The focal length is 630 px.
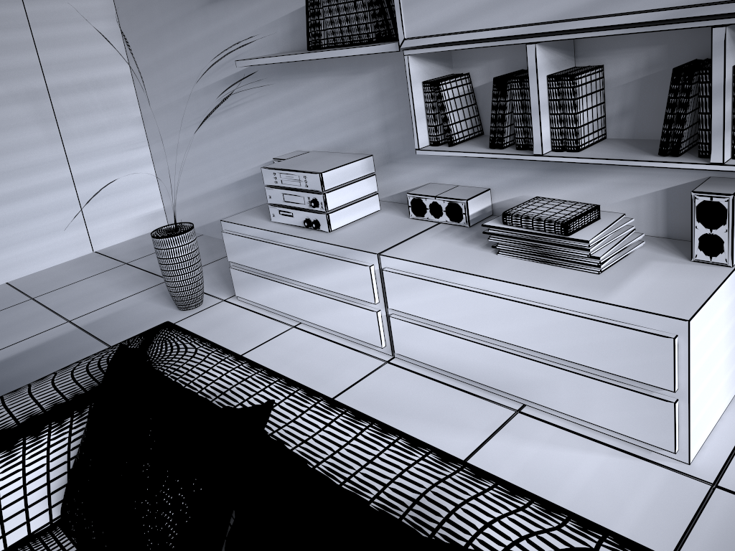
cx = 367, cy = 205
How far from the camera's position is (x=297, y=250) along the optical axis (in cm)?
279

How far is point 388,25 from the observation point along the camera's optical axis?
250 cm

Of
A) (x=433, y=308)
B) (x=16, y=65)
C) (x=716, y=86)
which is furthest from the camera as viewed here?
(x=16, y=65)

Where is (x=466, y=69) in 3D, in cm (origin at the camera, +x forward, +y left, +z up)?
(256, -40, 55)

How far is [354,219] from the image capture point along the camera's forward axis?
9.40 feet

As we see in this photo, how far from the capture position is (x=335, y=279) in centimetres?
265

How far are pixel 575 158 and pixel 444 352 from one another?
837 mm

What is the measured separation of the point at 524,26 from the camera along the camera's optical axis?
1999mm

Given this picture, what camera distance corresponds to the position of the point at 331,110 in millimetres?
3229

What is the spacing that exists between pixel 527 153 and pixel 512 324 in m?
0.59

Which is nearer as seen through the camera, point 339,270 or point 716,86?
point 716,86

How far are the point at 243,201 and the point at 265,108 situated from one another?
74 centimetres

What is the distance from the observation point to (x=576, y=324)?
6.14 feet

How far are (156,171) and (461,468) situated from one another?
4.22m

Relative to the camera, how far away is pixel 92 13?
443 cm

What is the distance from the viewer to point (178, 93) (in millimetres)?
4273

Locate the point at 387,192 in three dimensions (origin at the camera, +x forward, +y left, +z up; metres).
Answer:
(3.12, -0.10, 0.06)

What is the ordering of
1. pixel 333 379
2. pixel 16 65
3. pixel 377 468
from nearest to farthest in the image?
pixel 377 468, pixel 333 379, pixel 16 65

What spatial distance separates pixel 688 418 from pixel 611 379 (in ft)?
0.73

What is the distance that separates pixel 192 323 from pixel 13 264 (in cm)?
184

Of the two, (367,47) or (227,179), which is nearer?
(367,47)

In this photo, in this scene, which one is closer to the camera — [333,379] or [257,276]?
[333,379]

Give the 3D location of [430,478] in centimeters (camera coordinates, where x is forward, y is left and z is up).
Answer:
(108, -11, -47)
